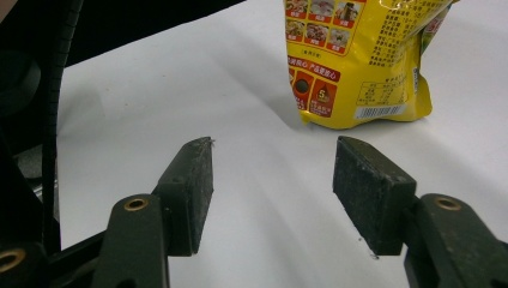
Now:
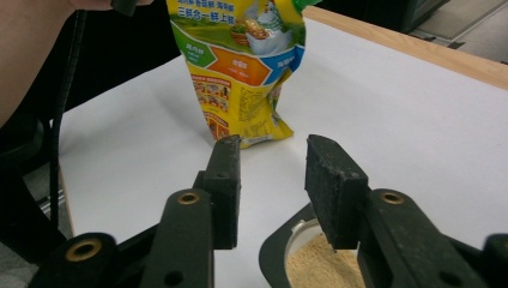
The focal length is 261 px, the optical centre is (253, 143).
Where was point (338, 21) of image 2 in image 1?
out of view
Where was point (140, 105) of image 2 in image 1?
[177, 62]
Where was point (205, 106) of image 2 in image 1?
[296, 46]
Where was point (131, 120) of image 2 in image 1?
[163, 80]
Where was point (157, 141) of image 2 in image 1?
[200, 108]
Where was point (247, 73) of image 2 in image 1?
out of view
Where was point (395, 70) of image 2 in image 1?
out of view
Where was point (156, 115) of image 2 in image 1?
[198, 75]
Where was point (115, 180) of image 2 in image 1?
[134, 160]
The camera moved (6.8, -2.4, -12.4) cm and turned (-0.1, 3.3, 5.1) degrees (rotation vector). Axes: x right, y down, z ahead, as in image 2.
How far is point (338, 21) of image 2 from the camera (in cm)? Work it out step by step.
Match in image 1: out of view, so can't triangulate
Depth ≈ 53.2 cm
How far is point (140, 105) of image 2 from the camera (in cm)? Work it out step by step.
Match in image 1: (177, 62)
Lens distortion: small
Without the rotation = (177, 62) rotated by (0.1, -3.3, -5.1) degrees = (153, 68)
Parallax in y = 68 − 105 = -37 px
Pixels from centre = 68 − 143 = -75 px
Depth = (focal length × move down − pixels from centre × move ahead) / parallax = (261 × (-2.4) − (-75) × (-12.4)) / (-37) = (-626.4 − 930) / (-37) = -1556.4 / (-37) = 42.1 cm
